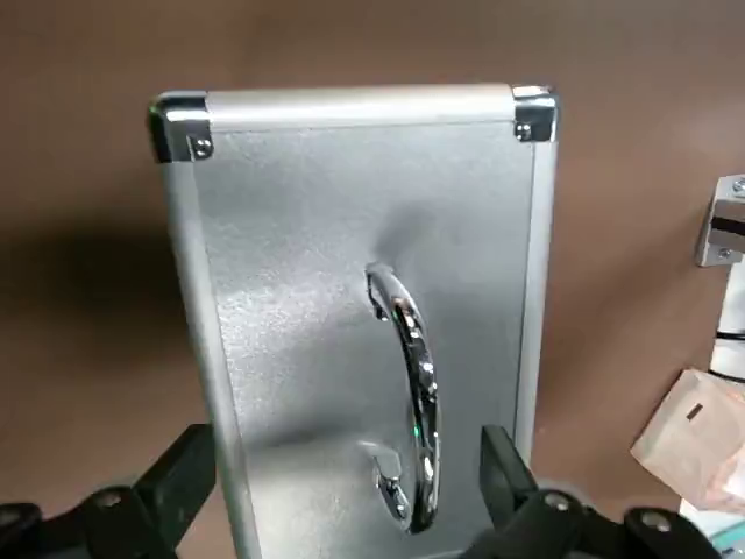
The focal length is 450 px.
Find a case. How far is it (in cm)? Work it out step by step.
Location: (363, 230)
Edges: (190, 328), (542, 318)
Span in pixels = √((542 - 190)² + (328 - 318)²) = 352 px
Actual span ≈ 15.0 cm
Depth = focal length × actual span / span in pixels = 450 × 15.0 / 352 = 19.2 cm
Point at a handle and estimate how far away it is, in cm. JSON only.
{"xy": [391, 302], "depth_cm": 16.4}
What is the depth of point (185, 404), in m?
0.360
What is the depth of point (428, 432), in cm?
16.3
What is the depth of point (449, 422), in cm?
21.1
